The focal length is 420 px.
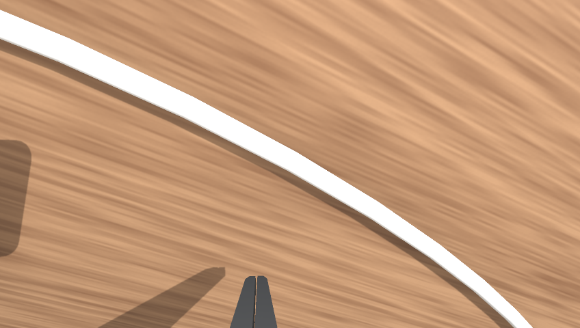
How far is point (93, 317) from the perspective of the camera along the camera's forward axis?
0.179 meters

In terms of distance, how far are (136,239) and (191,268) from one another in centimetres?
2.4

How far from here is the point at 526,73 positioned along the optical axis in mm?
112

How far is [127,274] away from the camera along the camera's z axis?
0.161 m

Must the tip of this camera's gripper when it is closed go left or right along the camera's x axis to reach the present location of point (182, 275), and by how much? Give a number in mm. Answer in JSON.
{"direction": "left", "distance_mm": 30}

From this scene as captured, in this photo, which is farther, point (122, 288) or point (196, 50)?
point (122, 288)

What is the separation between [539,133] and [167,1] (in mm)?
108

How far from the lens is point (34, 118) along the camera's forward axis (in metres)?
0.115

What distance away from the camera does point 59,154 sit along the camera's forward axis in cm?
12.3

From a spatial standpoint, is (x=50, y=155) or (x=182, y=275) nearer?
(x=50, y=155)

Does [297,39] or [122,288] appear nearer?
[297,39]

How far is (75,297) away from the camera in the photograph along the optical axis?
16.9 cm

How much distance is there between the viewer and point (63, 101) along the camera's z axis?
0.112 m

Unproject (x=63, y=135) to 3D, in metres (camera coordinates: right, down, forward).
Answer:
(-0.064, -0.008, 0.119)

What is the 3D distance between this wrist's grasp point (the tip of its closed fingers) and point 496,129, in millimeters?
87

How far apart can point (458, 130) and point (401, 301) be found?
88 millimetres

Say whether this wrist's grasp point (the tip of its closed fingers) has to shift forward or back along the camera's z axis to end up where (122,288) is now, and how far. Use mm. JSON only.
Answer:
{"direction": "forward", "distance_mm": 27}

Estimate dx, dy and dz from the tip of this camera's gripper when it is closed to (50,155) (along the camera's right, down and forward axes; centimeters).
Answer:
(-5.8, -4.0, -1.6)

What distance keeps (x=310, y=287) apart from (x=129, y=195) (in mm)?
80

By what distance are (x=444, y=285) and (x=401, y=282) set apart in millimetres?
18

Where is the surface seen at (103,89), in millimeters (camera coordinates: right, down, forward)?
(-48, -19, 110)

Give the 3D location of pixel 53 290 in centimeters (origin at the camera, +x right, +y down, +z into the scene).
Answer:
(-9.2, 4.9, 16.5)

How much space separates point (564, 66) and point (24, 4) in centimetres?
13.3

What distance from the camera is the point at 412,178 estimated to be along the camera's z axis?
0.440 ft

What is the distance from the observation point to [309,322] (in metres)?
0.188
